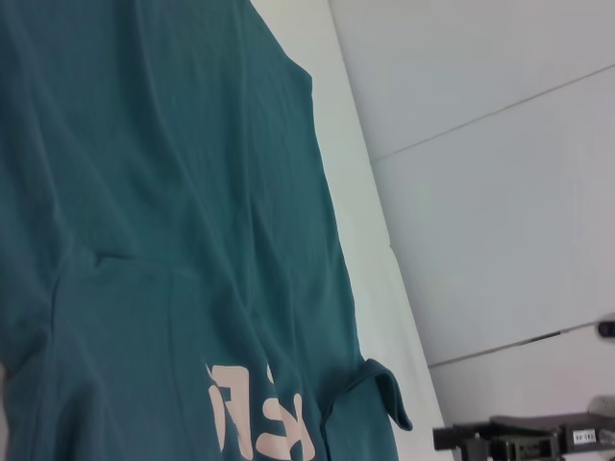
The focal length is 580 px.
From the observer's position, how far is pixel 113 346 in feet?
0.806

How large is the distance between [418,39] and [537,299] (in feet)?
1.682

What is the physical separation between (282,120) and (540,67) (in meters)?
0.557

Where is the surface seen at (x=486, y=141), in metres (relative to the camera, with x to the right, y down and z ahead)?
(0.305, -0.153, 0.968)

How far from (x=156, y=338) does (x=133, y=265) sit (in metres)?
0.036

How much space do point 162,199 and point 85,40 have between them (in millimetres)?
95

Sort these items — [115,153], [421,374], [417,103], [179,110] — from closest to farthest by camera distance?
[115,153] → [179,110] → [421,374] → [417,103]

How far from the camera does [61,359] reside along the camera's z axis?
0.211 metres

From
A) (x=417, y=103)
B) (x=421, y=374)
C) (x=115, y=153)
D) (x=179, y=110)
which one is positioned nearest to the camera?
(x=115, y=153)

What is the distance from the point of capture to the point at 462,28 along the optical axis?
3.413ft

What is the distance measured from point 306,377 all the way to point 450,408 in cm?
53.2

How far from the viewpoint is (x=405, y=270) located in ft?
3.178

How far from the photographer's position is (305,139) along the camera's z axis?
0.665 meters

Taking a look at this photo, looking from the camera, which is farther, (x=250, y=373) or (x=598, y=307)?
(x=598, y=307)

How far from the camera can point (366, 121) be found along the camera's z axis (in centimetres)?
107.9

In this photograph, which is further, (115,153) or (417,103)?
(417,103)

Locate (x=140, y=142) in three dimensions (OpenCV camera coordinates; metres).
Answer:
(-0.090, -0.052, 0.330)

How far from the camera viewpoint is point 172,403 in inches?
10.96

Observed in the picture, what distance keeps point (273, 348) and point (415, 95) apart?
77.3cm

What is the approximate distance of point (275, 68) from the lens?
65.2cm

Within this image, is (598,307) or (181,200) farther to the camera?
(598,307)

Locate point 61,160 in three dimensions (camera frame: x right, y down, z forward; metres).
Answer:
(-0.106, -0.033, 0.260)

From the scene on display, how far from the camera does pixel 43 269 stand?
22.5cm
